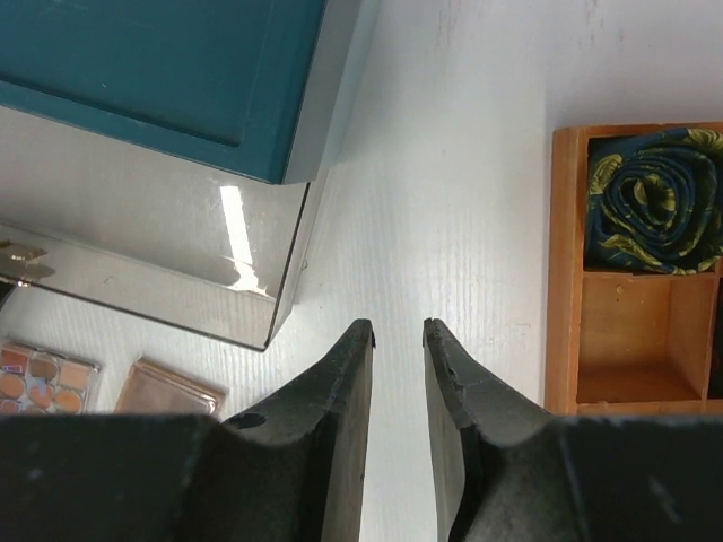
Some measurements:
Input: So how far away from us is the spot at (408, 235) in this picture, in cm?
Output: In camera coordinates, the spot at (408, 235) has a depth of 33.1 centimeters.
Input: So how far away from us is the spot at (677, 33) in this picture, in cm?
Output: In camera coordinates, the spot at (677, 33) has a depth of 29.2 centimeters.
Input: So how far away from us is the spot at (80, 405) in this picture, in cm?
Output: In camera coordinates, the spot at (80, 405) has a depth of 37.0 centimeters.
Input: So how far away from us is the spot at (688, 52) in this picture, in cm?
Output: In camera coordinates, the spot at (688, 52) has a depth of 29.4 centimeters.
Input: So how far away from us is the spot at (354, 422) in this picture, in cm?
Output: In camera coordinates, the spot at (354, 422) has a depth of 9.1 centimeters.
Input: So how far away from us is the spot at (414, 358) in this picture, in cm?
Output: In camera coordinates, the spot at (414, 358) has a depth of 34.9 centimeters.
